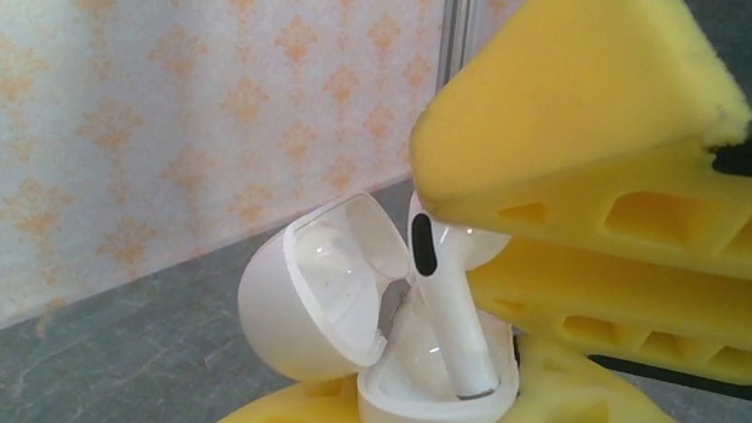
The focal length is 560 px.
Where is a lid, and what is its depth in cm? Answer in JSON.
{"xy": [314, 282], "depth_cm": 6.9}
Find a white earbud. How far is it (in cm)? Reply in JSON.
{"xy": [447, 251], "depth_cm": 7.2}
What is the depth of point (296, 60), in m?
0.662
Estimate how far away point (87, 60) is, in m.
0.491
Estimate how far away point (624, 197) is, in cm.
6.5
